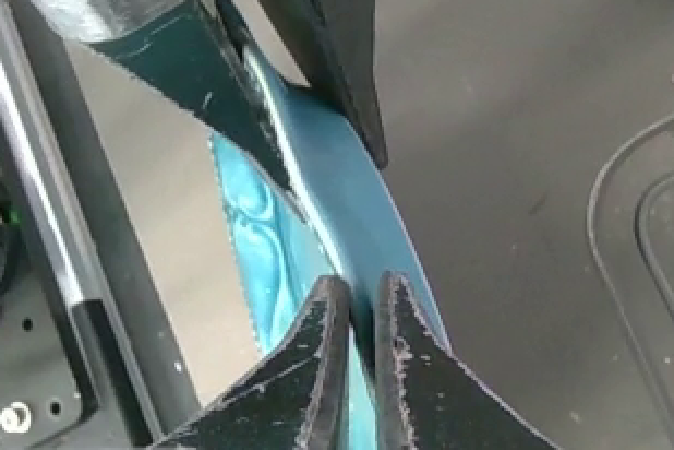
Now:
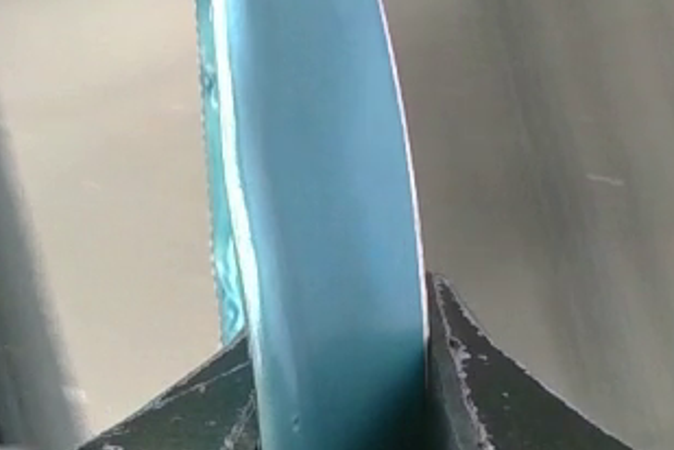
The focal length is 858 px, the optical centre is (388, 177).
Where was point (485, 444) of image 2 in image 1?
on the gripper
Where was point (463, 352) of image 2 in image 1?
on the gripper
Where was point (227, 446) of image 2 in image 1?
on the gripper
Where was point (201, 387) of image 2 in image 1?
on the gripper
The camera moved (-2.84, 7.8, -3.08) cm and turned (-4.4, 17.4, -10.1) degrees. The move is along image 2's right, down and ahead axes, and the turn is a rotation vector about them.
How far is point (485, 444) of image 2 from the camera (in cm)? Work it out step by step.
Match in image 1: it moves with the camera, so can't triangulate
Depth by eye ≈ 7.8 cm
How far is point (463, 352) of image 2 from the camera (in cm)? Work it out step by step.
Match in image 1: it moves with the camera, so can't triangulate
Depth by eye ≈ 10.5 cm
